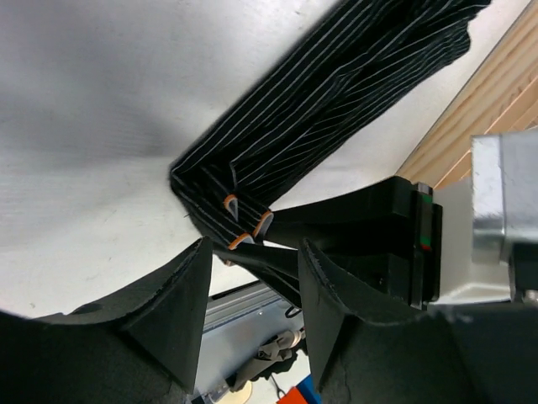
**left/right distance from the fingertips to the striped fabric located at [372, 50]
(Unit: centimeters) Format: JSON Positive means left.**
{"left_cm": -6.3}

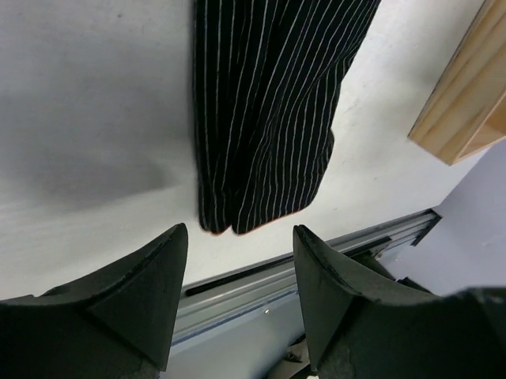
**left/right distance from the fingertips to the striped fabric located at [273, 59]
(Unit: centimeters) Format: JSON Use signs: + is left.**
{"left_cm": -1.4}

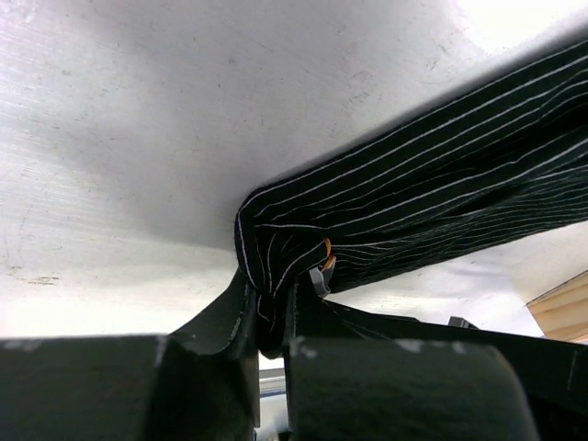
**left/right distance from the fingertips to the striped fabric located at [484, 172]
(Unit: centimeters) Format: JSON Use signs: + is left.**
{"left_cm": -7.1}

